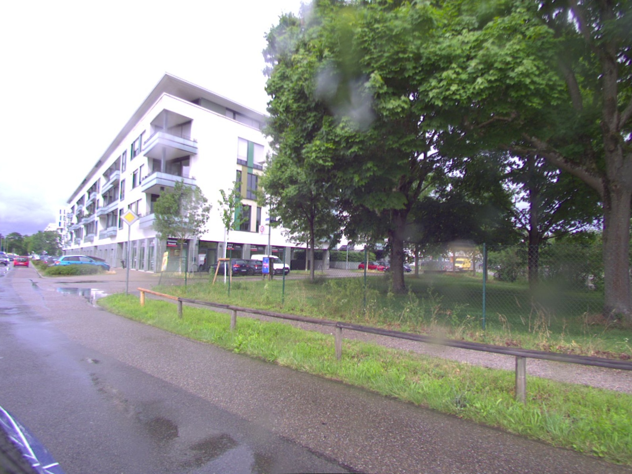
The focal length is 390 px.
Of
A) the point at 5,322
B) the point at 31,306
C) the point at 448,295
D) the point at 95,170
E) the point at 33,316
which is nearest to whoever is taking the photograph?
the point at 5,322

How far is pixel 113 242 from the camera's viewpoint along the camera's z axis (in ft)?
174

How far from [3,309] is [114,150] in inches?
2252

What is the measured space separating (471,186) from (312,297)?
16.3 m

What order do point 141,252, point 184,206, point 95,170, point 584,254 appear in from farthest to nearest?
point 95,170 → point 141,252 → point 184,206 → point 584,254

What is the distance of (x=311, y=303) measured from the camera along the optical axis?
13.3m

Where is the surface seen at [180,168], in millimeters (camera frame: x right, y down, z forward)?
(-14513, -7139, 42812)

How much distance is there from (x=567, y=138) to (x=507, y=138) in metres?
6.31

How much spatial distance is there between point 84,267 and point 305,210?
68.7 feet

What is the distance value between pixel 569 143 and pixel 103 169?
68320mm

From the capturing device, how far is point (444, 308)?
13.1 m

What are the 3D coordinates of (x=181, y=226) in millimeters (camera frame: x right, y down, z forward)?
(-10318, -789, 30678)

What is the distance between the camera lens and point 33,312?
33.5 ft

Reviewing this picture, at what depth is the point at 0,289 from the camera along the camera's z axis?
18.4 m

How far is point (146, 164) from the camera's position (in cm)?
4004

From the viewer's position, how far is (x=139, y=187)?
1654 inches

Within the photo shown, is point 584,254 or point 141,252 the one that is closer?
point 584,254

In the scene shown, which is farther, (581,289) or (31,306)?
(581,289)

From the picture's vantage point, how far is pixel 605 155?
966 cm

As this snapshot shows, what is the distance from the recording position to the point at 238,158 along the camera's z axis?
142ft

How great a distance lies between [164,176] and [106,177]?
37.0 metres

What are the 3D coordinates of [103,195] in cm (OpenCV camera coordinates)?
(-3371, -634, 6385)

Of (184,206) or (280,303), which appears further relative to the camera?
(184,206)
